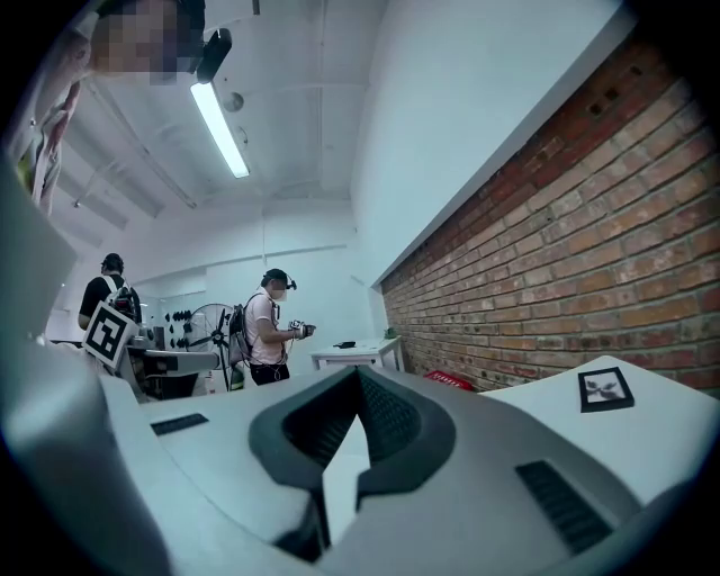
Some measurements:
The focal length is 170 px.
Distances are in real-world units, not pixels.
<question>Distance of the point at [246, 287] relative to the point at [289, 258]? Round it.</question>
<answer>76 cm</answer>
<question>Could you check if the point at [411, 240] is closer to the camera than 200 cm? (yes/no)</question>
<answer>yes</answer>
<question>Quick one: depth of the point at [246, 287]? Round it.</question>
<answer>217 cm</answer>
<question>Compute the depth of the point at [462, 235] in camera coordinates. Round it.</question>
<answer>77 cm</answer>
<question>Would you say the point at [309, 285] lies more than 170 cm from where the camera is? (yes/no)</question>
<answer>yes</answer>
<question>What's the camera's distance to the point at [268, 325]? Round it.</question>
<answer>111 cm</answer>
